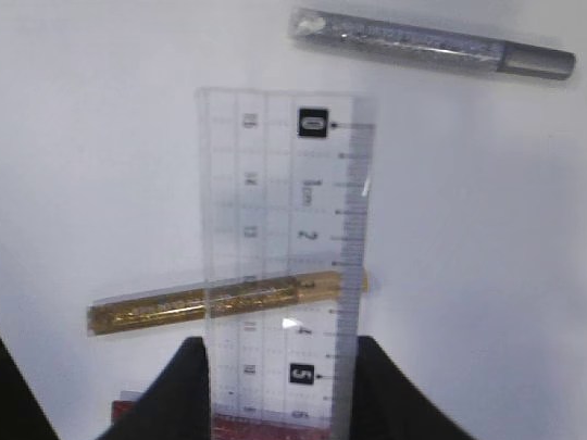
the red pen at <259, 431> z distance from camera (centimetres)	11.8
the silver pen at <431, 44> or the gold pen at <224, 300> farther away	silver pen
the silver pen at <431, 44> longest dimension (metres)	0.130
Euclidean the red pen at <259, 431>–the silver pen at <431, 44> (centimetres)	19.7
